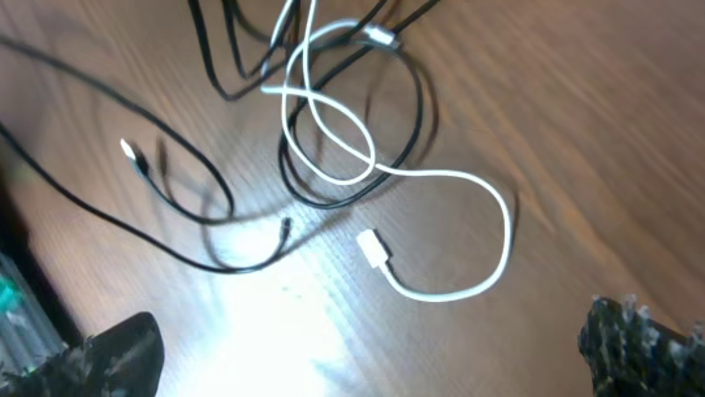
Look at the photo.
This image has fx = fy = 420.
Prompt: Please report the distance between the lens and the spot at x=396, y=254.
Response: 326 mm

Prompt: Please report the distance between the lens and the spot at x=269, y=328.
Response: 353 mm

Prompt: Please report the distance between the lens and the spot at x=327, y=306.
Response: 340 mm

